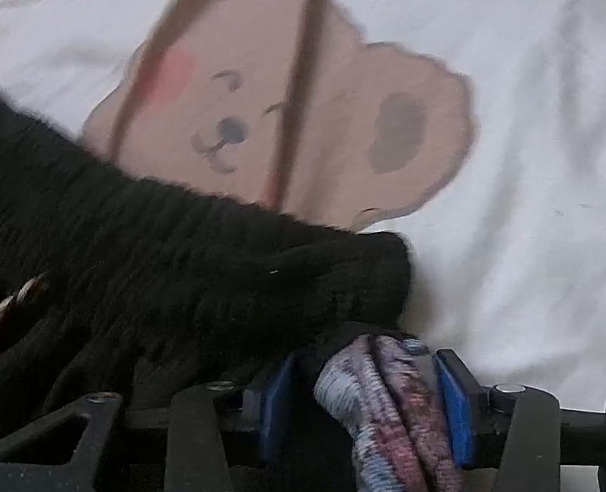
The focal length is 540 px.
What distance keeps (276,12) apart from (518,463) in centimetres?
24.0

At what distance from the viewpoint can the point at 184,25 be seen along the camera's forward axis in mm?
271

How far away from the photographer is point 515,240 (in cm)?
17.0

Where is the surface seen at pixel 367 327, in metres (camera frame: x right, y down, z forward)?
(0.016, 0.020, 0.132)

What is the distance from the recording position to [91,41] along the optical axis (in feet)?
0.969

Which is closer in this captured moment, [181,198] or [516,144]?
[181,198]

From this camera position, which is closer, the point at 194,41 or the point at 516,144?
the point at 516,144

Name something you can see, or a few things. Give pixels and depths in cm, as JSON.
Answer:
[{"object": "sheet", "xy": [591, 69], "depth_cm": 19.2}, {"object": "waistband", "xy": [152, 238], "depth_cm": 16.1}]

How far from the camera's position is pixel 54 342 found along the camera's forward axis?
0.155 metres

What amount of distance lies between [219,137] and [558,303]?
5.78 inches

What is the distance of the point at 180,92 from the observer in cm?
24.6

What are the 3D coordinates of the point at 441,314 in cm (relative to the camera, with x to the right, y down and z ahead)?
(4.3, 2.2, 16.7)

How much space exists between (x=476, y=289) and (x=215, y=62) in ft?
0.533

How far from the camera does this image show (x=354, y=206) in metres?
0.193

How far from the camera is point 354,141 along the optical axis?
20.6 cm

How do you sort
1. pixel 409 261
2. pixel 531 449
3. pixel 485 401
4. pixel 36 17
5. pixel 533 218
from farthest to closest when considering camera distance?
1. pixel 36 17
2. pixel 533 218
3. pixel 409 261
4. pixel 485 401
5. pixel 531 449

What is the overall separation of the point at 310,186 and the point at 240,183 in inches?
1.09

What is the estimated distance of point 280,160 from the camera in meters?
0.210
